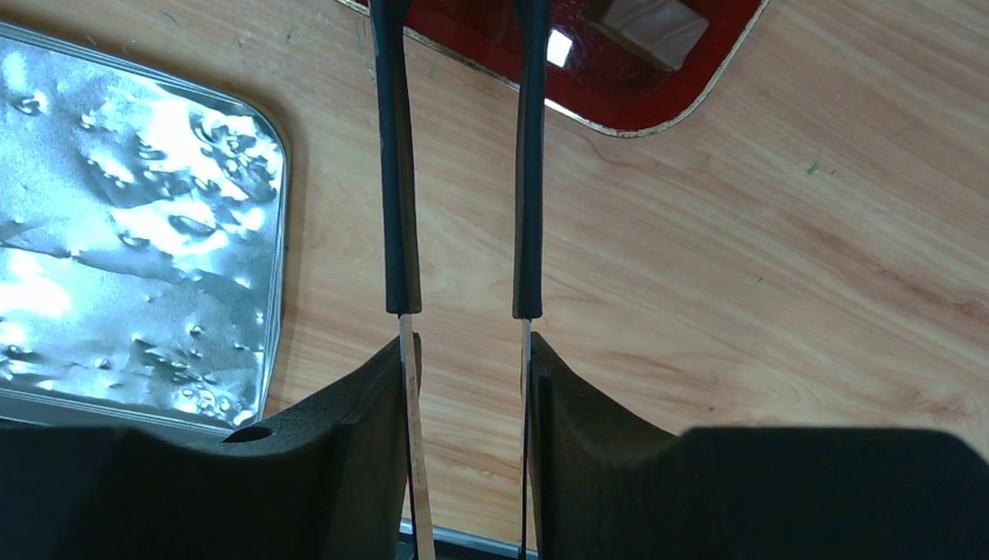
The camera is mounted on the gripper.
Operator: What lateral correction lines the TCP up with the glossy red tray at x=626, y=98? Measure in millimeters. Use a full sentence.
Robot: The left/right gap between the gripper fingers and the glossy red tray at x=626, y=98 measures 57 millimeters to the right.
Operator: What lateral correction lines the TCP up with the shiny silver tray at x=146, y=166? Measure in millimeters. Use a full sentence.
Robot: The left/right gap between the gripper fingers and the shiny silver tray at x=146, y=166 measures 131 millimeters to the left.
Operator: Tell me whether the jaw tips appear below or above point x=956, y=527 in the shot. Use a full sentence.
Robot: The jaw tips appear above point x=956, y=527 in the shot.
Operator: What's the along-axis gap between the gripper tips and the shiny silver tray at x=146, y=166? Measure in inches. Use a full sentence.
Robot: To be level with the shiny silver tray at x=146, y=166, the gripper must still advance 3.1 inches.
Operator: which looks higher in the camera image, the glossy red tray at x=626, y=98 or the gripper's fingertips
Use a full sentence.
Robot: In the camera image, the glossy red tray at x=626, y=98 appears higher than the gripper's fingertips.
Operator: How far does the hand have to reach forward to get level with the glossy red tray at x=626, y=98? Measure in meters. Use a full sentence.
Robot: For the fingertips to be even with the glossy red tray at x=626, y=98, the arm must advance 0.090 meters.
